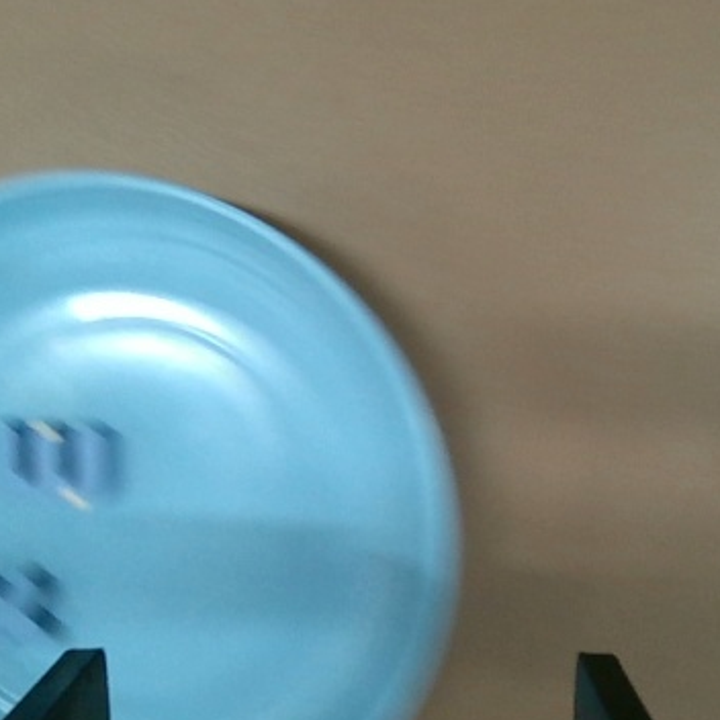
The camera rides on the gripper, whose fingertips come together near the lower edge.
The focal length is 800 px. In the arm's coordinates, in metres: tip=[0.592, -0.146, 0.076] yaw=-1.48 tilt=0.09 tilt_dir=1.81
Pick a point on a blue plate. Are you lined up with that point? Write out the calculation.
Blue plate: pixel (244, 412)
Where the gripper would land: (376, 586)
Offset right in the image ≈ -0.040 m
Offset up in the image ≈ 0.051 m
Image right, in the arm's axes = (cos(yaw), sin(yaw)) = (cos(-1.48), sin(-1.48)) = (0.091, -0.996)
Image up, in the arm's axes = (-sin(yaw), cos(yaw)) = (0.996, 0.091)
Move = offset right * image right + offset up * image up = -0.040 * (0.091, -0.996) + 0.051 * (0.996, 0.091) = (0.047, 0.044) m
Goal = tip + move = (0.592, -0.146) + (0.047, 0.044) = (0.639, -0.102) m
Length of the move = sqrt(0.047^2 + 0.044^2) = 0.064 m
Lined up (within 0.02 m)? 0.064 >= 0.02, so no
